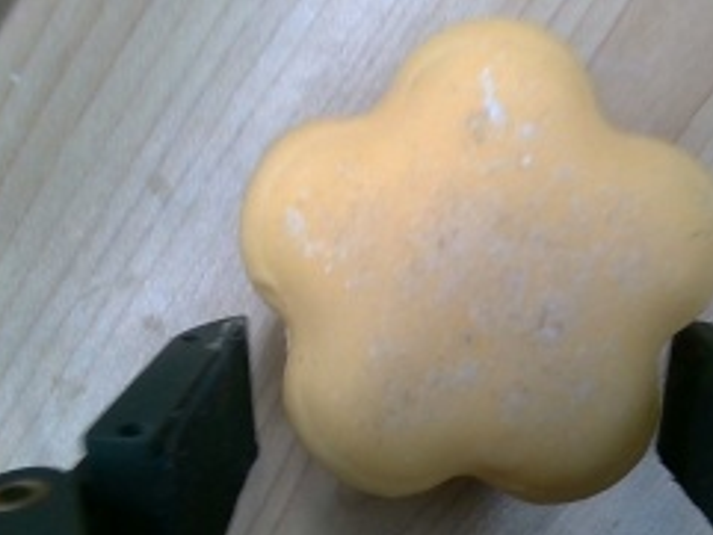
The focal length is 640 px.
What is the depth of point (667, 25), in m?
0.107
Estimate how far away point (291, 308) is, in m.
0.074
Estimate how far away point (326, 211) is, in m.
0.071
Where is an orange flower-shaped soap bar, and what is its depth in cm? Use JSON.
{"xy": [486, 240], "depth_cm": 7.0}
